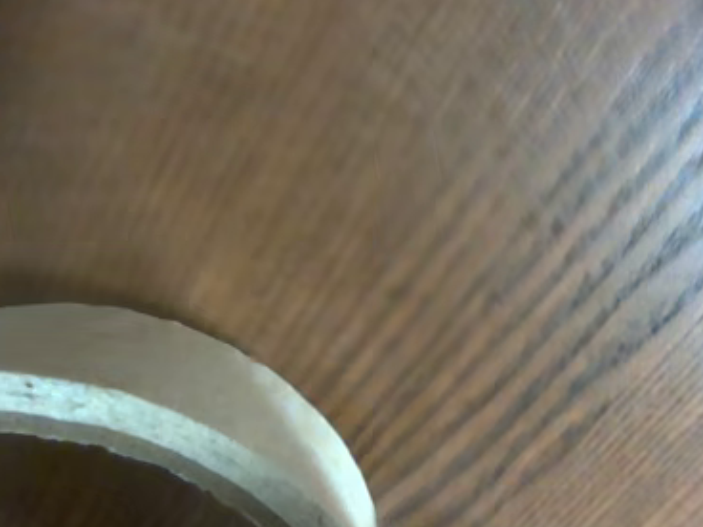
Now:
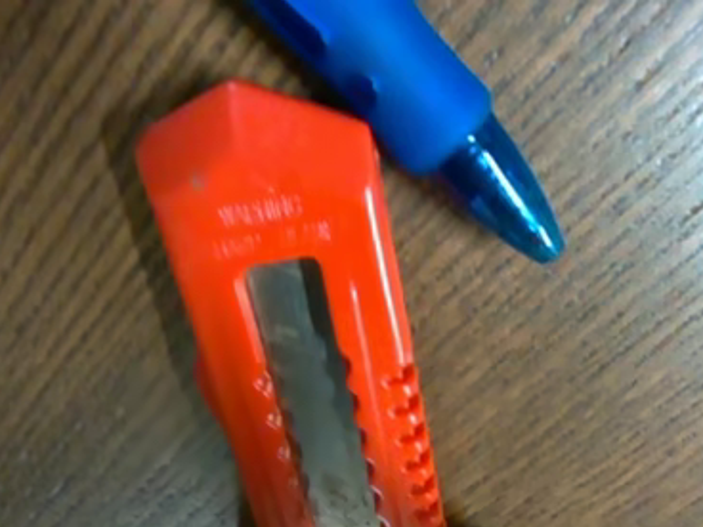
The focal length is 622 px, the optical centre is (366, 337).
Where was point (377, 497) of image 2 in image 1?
out of view
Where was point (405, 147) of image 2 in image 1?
out of view
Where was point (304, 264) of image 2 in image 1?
out of view
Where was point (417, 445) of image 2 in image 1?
out of view
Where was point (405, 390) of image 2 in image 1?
out of view
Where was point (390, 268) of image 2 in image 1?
out of view
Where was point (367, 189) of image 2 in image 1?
out of view
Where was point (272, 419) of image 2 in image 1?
out of view
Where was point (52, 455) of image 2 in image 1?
out of view
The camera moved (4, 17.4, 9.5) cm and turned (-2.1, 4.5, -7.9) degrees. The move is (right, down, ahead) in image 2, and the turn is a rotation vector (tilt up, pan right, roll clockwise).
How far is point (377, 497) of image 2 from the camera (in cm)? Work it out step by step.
Match in image 1: out of view, so can't triangulate
Depth ≈ 7.9 cm
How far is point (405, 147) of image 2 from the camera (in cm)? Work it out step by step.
Match in image 1: out of view, so can't triangulate
Depth ≈ 6.2 cm
